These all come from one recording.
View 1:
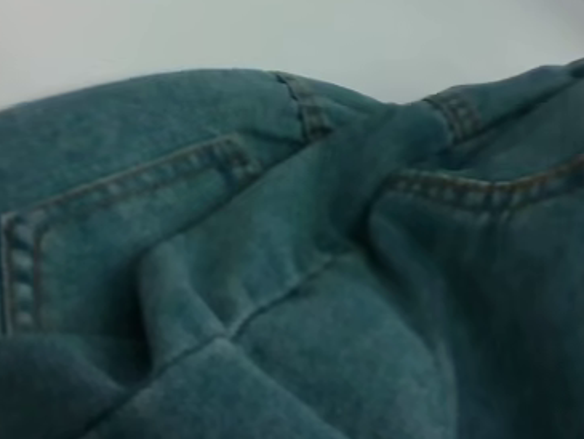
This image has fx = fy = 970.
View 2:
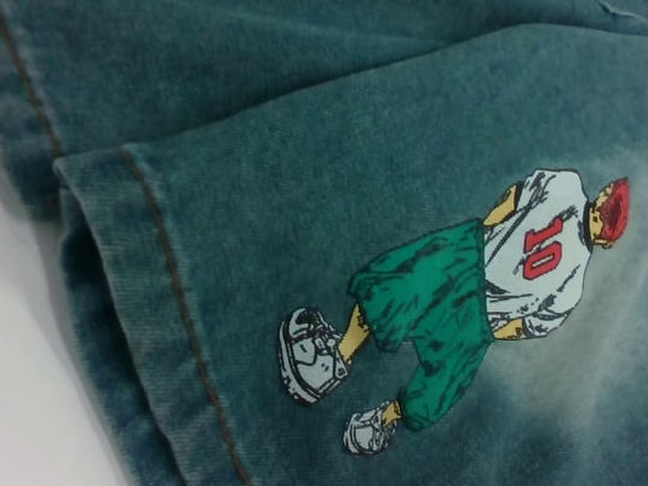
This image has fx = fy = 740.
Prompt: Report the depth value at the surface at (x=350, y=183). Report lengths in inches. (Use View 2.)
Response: Roughly 8.4 inches

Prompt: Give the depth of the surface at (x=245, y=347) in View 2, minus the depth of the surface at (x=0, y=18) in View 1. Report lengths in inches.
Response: -4.2 inches

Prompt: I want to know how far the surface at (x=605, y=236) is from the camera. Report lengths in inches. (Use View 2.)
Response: Roughly 10.9 inches

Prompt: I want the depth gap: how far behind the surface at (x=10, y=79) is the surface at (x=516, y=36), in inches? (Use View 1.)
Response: Roughly 10.4 inches

